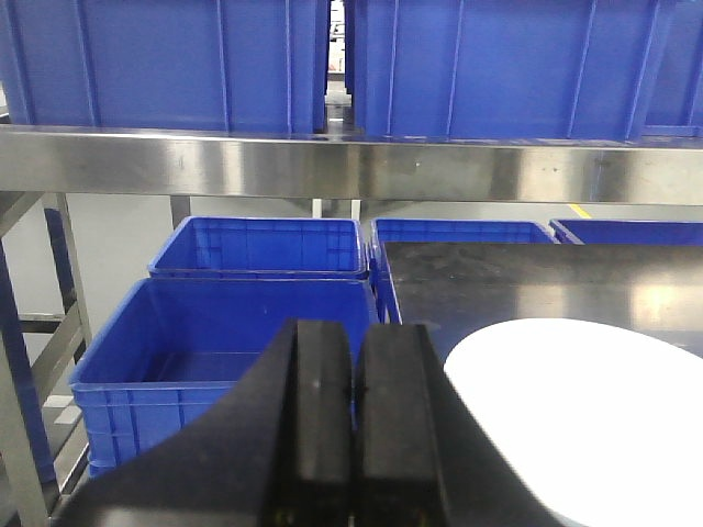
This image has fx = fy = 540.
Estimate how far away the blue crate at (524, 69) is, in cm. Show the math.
Actual size ≈ 31.2 cm
Edges: (355, 69), (657, 69)
Size in pixels = 657 − 355 = 302 px
Depth = focal length × actual size / size in pixels = 540 × 31.2 / 302 = 55.8 cm
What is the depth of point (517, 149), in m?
0.53
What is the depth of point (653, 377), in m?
0.34
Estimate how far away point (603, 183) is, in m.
0.54
